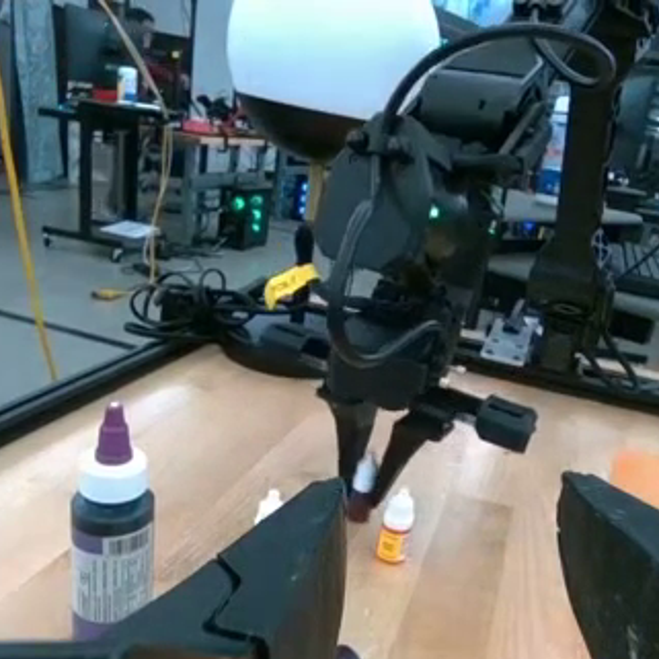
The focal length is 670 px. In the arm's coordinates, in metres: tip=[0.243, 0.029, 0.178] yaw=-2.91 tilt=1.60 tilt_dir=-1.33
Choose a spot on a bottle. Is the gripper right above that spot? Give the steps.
Bottle: pixel (113, 510)
Where the gripper would land: below the picture
Error right in the picture ≈ -0.108 m
Error up in the picture ≈ 0.148 m
Picture right, in the arm's axes = (cos(yaw), sin(yaw)) = (cos(-2.91), sin(-2.91)) = (-0.973, -0.230)
Picture up, in the arm's axes = (-sin(yaw), cos(yaw)) = (0.230, -0.973)
Move = error right × picture right + error up × picture up = -0.108 × (-0.973, -0.230) + 0.148 × (0.230, -0.973) = (0.139, -0.119) m
Target = tip + move = (0.243, 0.029) + (0.139, -0.119) = (0.382, -0.090) m
Length of the move = √(0.139² + (-0.119)²) = 0.183 m
Lined up (within 0.02 m)? 0.183 ≥ 0.02, so no
